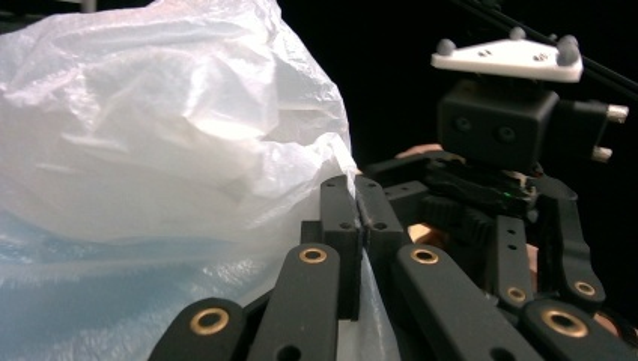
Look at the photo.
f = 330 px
The plastic bag at (166, 151) closer than 3 inches to the lens? Answer yes or no. no
Depth estimate for the surface at (166, 78), please. (in inches) Just the number. 4.5
Depth of the surface at (533, 142) from the viewer? (in inches) Just the number. 4.8
Verify: the surface at (492, 21) has smaller depth from the camera than the surface at (512, 283). Answer yes or no. no
The surface at (157, 139) — depth? (in inches) Just the number. 4.4
The surface at (69, 300) is less than 4 inches from camera, true? Answer yes or no. no
